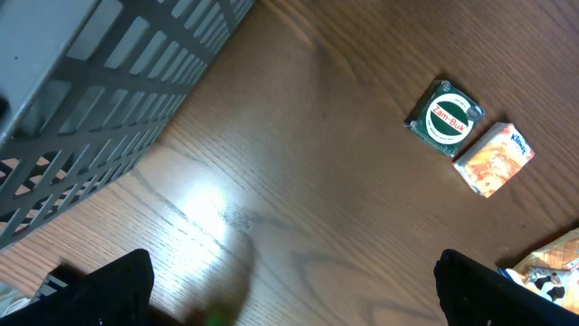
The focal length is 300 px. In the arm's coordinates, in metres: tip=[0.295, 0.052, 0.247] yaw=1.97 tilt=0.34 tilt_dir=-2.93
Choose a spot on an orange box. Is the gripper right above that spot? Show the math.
Orange box: at (498, 157)
Where the gripper would land: (276, 165)
Offset right in the picture ~ 0.250 m
Offset up in the picture ~ 0.016 m
Picture right, in the arm's axes = (cos(yaw), sin(yaw)) = (cos(1.97), sin(1.97)) = (-0.389, 0.921)
Picture up, in the arm's axes = (-sin(yaw), cos(yaw)) = (-0.921, -0.389)
Move = offset right * picture right + offset up * picture up = 0.250 * (-0.389, 0.921) + 0.016 * (-0.921, -0.389) = (-0.112, 0.224) m
New position = tip + move = (0.295, 0.052) + (-0.112, 0.224) = (0.183, 0.276) m
Length of the move = sqrt((-0.112)**2 + 0.224**2) = 0.250 m
Lined up (within 0.02 m)? 0.250 >= 0.02, so no
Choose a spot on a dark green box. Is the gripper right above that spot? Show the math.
Dark green box: at (443, 119)
Where the gripper would land: (276, 165)
Offset right in the picture ~ 0.186 m
Offset up in the picture ~ 0.058 m
Picture right, in the arm's axes = (cos(yaw), sin(yaw)) = (cos(1.97), sin(1.97)) = (-0.389, 0.921)
Picture up, in the arm's axes = (-sin(yaw), cos(yaw)) = (-0.921, -0.389)
Move = offset right * picture right + offset up * picture up = 0.186 * (-0.389, 0.921) + 0.058 * (-0.921, -0.389) = (-0.126, 0.149) m
New position = tip + move = (0.295, 0.052) + (-0.126, 0.149) = (0.169, 0.201) m
Length of the move = sqrt((-0.126)**2 + 0.149**2) = 0.195 m
Lined up (within 0.02 m)? 0.195 >= 0.02, so no
